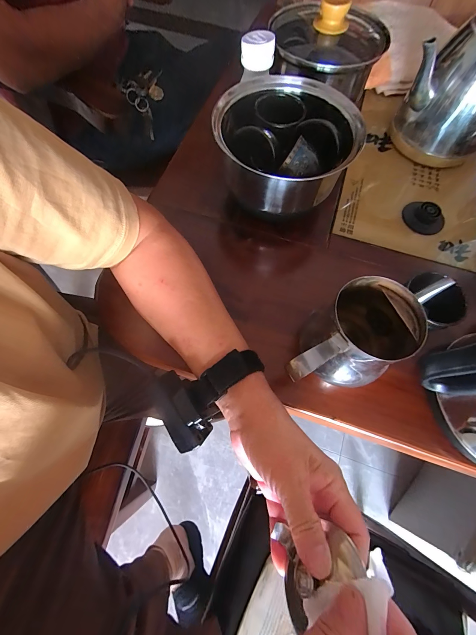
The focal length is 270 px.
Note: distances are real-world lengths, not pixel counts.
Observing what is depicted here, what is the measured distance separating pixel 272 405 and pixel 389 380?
0.500 ft

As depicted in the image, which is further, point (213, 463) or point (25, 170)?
point (213, 463)

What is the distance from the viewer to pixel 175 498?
82.8 cm

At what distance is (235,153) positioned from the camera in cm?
27.6

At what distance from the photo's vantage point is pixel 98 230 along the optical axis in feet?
0.727

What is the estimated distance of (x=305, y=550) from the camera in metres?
0.178

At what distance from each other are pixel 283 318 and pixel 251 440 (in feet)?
0.474

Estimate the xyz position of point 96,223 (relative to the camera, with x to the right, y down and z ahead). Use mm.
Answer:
(-115, -76, 217)

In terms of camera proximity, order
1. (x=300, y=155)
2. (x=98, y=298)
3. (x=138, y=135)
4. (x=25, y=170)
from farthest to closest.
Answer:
(x=138, y=135), (x=98, y=298), (x=300, y=155), (x=25, y=170)

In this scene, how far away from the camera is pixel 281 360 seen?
0.959ft

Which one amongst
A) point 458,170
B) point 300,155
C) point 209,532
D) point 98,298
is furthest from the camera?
point 209,532

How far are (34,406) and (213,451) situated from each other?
778 mm

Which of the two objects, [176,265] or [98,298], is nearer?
[176,265]

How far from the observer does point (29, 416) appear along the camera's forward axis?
0.677 feet

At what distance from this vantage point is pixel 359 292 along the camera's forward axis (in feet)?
0.820

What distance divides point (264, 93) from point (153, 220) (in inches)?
8.80

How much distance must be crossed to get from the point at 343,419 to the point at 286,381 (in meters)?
0.067

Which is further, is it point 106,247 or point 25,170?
point 106,247

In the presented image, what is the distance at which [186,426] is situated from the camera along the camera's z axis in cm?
22.7

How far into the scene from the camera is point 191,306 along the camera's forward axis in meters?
0.249

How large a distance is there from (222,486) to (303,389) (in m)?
0.739

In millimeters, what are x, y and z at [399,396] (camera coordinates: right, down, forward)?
(171, 84, 284)

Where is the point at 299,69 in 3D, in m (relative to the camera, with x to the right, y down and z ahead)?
(0.078, -0.313, 0.337)
